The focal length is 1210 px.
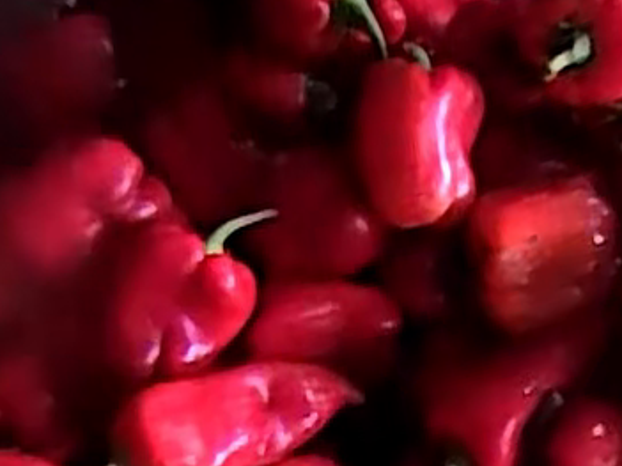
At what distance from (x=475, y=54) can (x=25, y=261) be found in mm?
358

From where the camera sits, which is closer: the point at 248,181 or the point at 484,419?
the point at 484,419

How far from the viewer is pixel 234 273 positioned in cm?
79.8

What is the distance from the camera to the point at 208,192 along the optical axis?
2.960 ft

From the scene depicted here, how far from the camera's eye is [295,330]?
832 millimetres

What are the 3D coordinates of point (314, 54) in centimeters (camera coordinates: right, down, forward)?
(0.3, -13.3, 91.4)

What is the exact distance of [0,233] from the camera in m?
0.823

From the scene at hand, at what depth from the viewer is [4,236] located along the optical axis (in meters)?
0.823

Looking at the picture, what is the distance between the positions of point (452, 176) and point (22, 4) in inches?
15.30

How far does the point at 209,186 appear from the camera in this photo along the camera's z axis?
90.3cm

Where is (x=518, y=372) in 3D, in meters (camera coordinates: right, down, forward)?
(0.137, 0.092, 0.787)

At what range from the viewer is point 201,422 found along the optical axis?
75.5 centimetres

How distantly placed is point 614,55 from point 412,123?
144 mm

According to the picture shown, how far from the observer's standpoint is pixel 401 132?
0.765m

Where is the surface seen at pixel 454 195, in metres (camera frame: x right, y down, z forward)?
(0.095, -0.025, 0.794)

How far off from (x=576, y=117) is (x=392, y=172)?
139 millimetres

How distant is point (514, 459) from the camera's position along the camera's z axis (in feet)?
2.499

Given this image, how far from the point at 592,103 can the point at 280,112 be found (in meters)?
0.225

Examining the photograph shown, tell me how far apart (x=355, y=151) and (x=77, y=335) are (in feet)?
0.720
